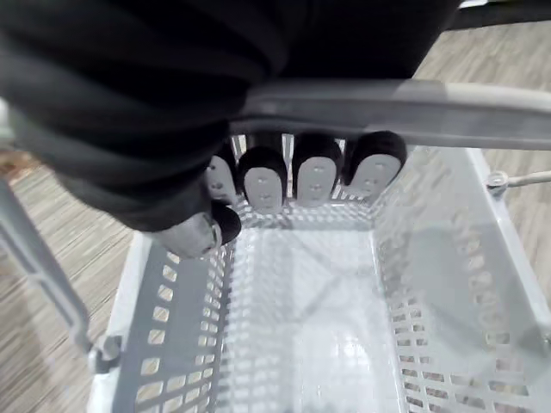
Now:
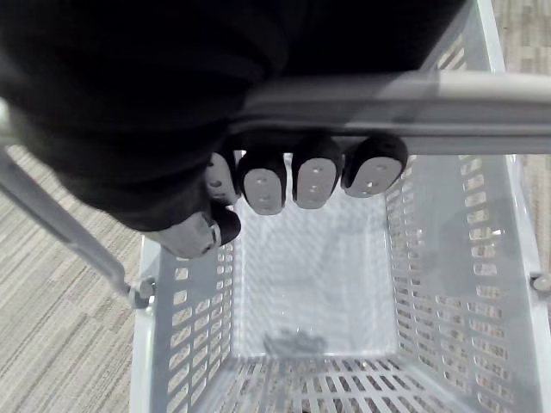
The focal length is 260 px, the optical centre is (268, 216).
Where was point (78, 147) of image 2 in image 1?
on the gripper
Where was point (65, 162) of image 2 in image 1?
on the gripper
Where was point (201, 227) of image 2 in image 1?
on the gripper
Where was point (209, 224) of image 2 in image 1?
on the gripper
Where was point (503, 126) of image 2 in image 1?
on the gripper
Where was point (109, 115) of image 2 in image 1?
on the gripper
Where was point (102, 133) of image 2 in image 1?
on the gripper
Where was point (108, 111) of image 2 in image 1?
on the gripper
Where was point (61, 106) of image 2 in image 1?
on the gripper
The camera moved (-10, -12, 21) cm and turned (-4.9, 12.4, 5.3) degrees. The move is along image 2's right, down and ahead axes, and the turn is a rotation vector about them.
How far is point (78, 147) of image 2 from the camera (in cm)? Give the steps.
Same point in image 1: it moves with the camera, so can't triangulate
Depth by eye: about 4.8 cm
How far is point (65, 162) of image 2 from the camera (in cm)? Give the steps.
Same point in image 1: it moves with the camera, so can't triangulate
Depth by eye: about 5.0 cm
